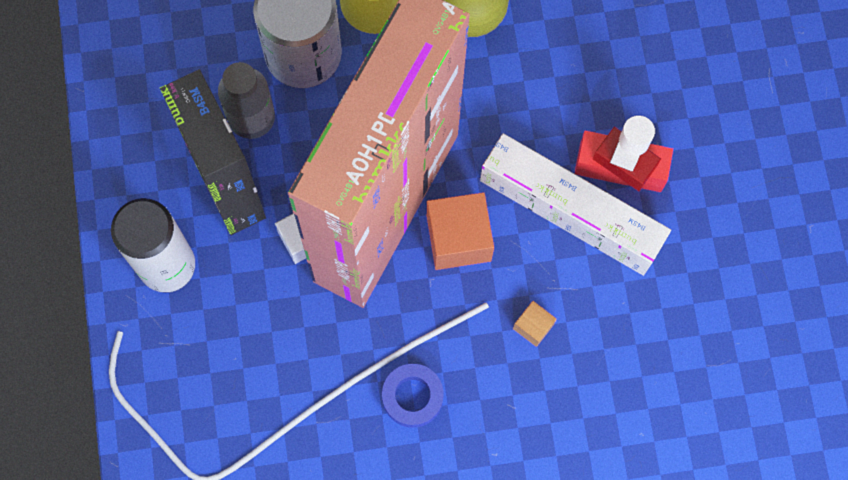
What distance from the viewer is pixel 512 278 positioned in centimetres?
134.0

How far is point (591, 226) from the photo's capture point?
51.29 inches

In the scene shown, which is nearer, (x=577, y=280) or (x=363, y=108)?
(x=363, y=108)

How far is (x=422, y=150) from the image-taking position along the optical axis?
120.9 centimetres

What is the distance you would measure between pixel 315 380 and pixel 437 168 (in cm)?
22.7

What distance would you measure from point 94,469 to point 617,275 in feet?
2.860

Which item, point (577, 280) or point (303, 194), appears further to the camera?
point (577, 280)

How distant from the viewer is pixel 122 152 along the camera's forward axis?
1.368 meters

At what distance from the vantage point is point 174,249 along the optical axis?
1236mm

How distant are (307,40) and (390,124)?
0.240 meters

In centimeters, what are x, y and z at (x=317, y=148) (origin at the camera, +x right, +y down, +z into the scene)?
(-7.9, -6.8, 107.0)

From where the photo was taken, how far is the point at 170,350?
1319 mm

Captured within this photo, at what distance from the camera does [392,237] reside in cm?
128.9

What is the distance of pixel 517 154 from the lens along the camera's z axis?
1.320 m

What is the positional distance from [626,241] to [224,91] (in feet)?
1.266

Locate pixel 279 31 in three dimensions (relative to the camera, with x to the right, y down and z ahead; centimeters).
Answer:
(-12.8, -18.5, 128.3)
